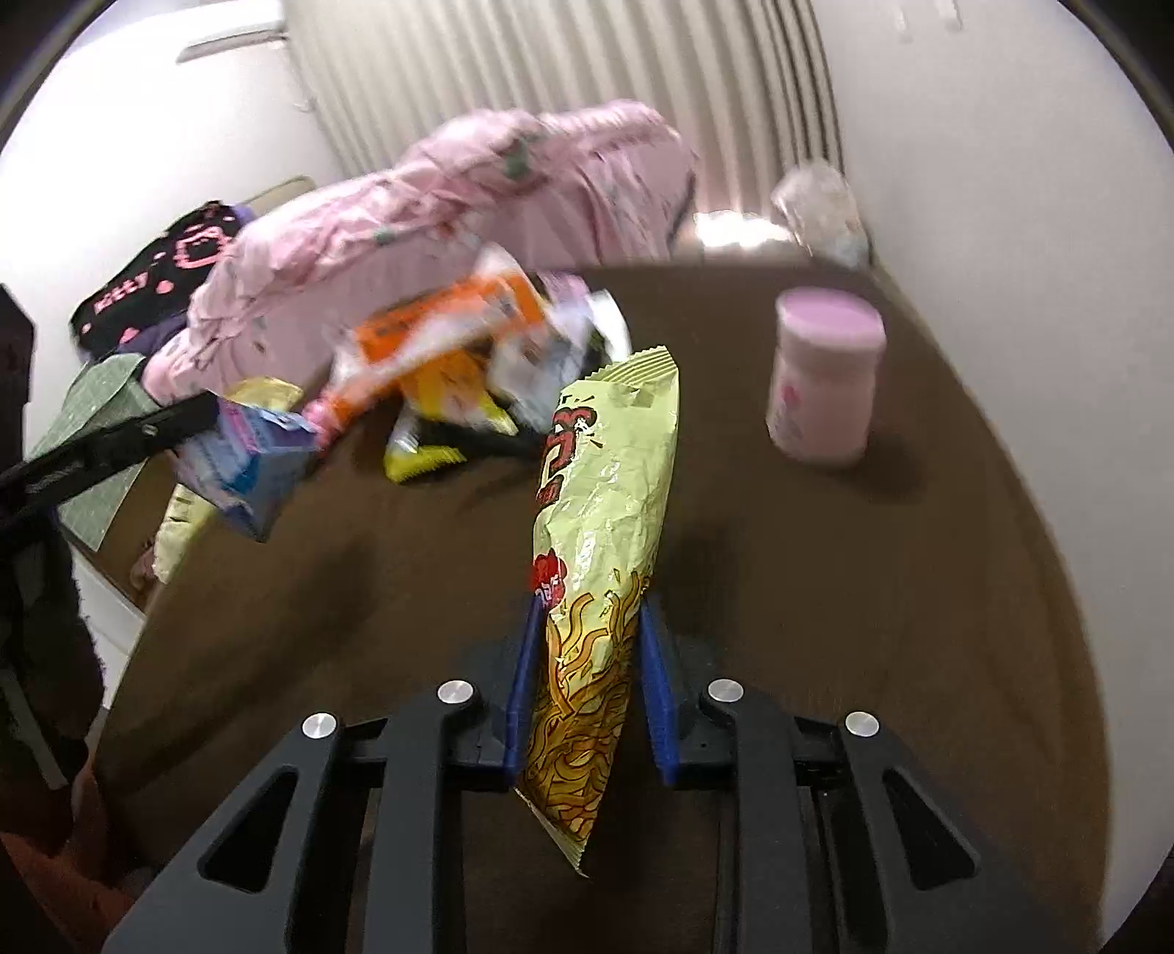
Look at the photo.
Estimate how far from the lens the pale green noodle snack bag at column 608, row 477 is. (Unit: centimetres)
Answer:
12.8
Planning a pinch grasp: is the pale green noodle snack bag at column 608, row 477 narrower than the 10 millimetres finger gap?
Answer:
no
